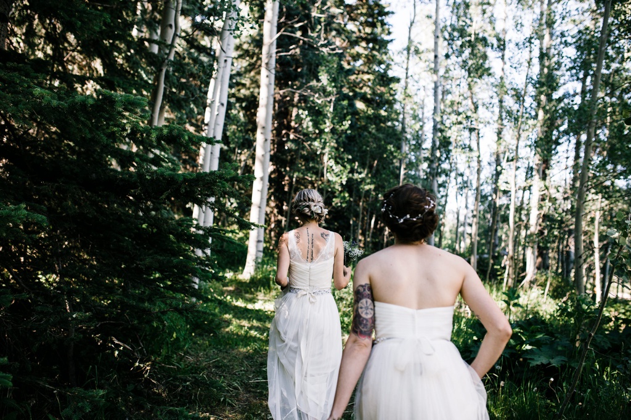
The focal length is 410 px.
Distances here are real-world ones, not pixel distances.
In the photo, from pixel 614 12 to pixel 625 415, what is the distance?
10.9 m

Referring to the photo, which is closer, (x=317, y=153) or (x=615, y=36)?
(x=615, y=36)

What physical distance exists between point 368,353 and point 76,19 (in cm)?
381

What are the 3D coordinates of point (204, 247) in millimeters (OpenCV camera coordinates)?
(-1122, 382, 4117)

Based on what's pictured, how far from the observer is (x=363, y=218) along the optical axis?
73.9 feet

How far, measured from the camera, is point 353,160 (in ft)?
65.6

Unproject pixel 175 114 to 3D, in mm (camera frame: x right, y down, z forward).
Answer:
(-3240, -2200, 9430)

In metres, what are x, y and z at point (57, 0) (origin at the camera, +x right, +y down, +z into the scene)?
(-2.28, -1.85, 3.60)

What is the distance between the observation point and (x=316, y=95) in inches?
496

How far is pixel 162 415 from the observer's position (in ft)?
11.7

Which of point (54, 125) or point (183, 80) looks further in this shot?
point (183, 80)

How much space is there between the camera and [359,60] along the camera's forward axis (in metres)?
22.5

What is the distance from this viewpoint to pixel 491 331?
213cm

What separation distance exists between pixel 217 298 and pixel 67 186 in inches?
72.5

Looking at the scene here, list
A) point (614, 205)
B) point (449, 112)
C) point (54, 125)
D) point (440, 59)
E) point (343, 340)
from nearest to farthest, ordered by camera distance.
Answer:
point (54, 125) < point (343, 340) < point (614, 205) < point (449, 112) < point (440, 59)

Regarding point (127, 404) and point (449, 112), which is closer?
point (127, 404)

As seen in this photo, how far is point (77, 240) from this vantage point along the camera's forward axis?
418 cm

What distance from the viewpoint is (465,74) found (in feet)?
50.6

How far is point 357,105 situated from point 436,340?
17954 mm

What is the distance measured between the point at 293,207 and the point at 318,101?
8618 millimetres

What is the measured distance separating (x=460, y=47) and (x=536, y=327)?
43.4 feet

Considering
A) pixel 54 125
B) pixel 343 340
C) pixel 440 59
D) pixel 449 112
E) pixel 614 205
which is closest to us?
pixel 54 125

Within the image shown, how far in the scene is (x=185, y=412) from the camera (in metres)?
3.49
